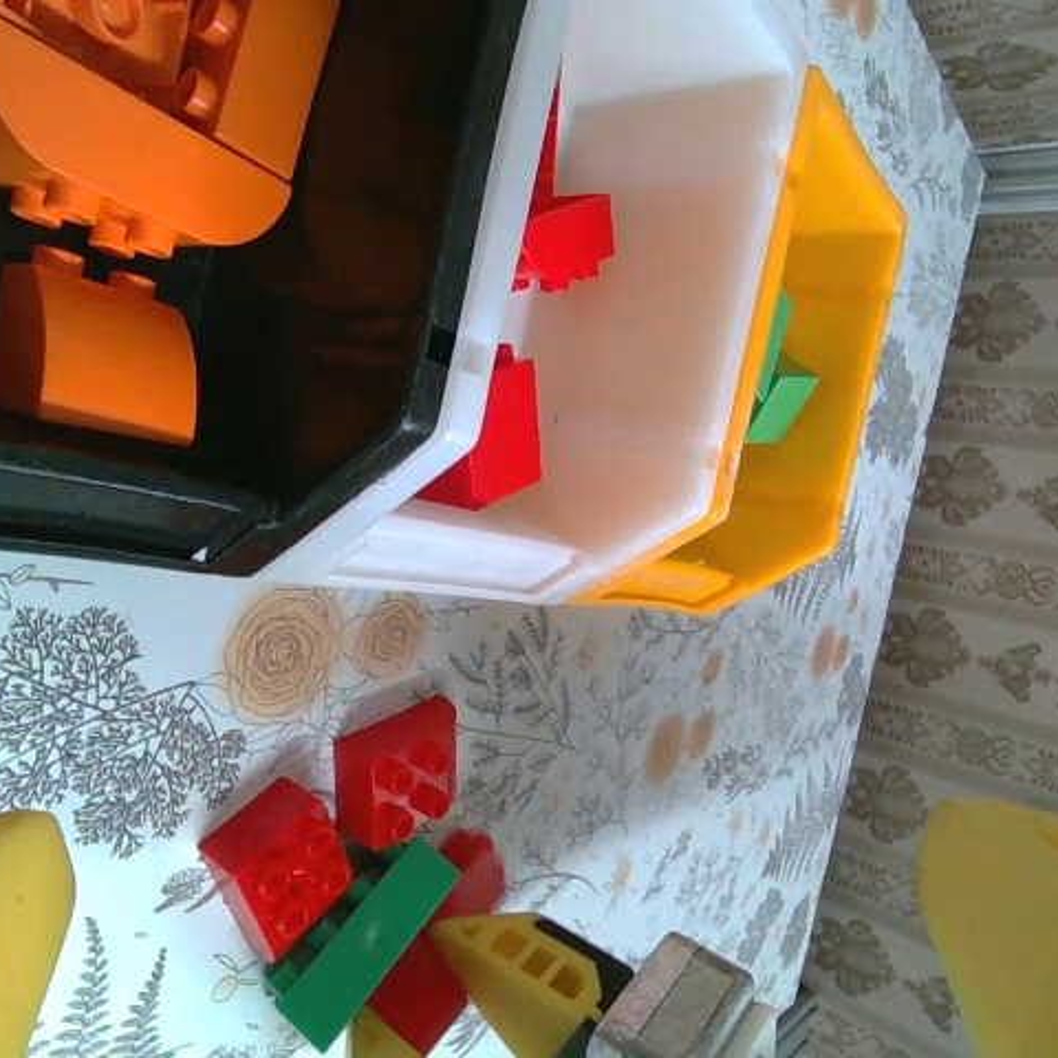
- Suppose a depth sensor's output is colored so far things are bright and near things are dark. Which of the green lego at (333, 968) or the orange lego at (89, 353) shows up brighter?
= the green lego
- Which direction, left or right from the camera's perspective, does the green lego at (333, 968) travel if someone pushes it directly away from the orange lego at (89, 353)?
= right
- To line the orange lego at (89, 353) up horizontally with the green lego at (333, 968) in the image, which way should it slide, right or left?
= right
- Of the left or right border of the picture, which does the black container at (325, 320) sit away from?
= right
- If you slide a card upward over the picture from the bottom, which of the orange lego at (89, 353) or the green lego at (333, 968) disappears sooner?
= the green lego
